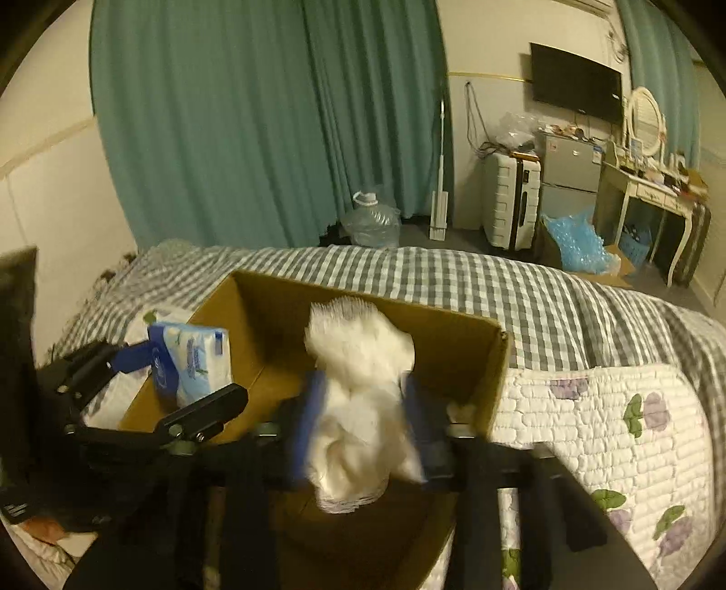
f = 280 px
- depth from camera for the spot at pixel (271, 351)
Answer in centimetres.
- 28.1cm from the camera.
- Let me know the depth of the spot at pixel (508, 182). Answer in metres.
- The camera is 1.275m from the spot at pixel (508, 182).
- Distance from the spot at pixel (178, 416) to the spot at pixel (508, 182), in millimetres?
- Somewhere around 1635mm.
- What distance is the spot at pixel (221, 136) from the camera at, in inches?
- Somewhere near 36.8in.
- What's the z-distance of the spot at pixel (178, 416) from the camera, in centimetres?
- 10.0cm.
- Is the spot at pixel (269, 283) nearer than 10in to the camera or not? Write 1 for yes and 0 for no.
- 1
